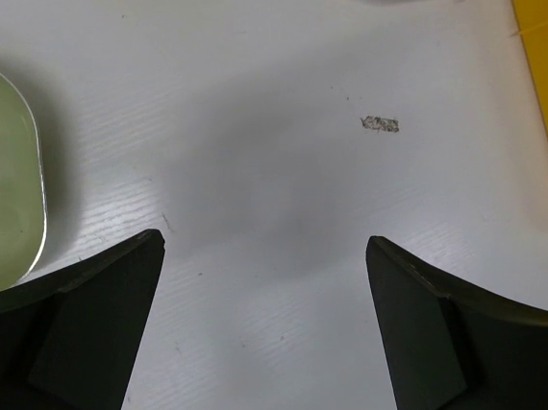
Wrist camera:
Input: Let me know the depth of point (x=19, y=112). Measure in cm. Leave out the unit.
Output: 23.1
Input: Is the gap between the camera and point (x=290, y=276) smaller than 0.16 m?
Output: No.
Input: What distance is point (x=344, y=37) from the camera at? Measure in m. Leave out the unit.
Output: 0.273
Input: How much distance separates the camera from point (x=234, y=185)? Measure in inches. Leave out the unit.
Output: 10.7
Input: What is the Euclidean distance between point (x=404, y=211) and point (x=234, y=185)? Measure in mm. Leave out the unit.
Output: 136
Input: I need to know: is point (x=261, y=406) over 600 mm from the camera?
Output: No.
